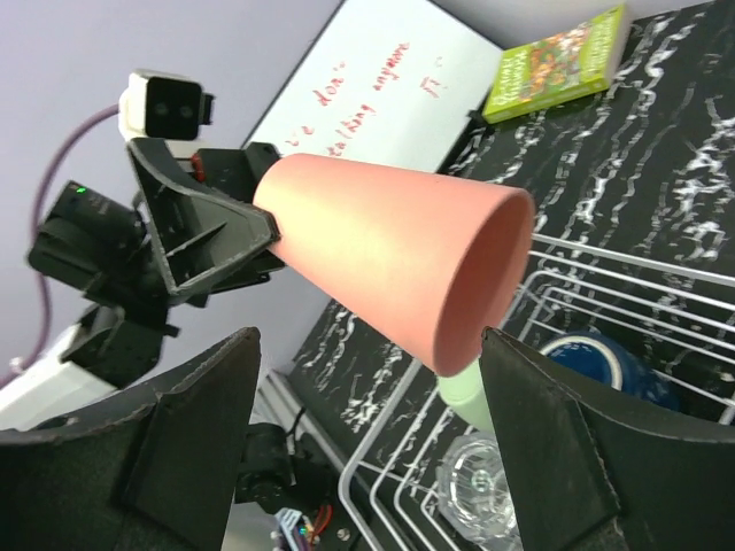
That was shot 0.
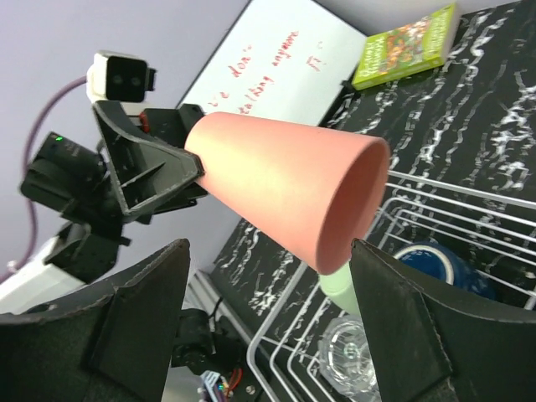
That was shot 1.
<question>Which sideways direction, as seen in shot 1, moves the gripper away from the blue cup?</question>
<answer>Left.</answer>
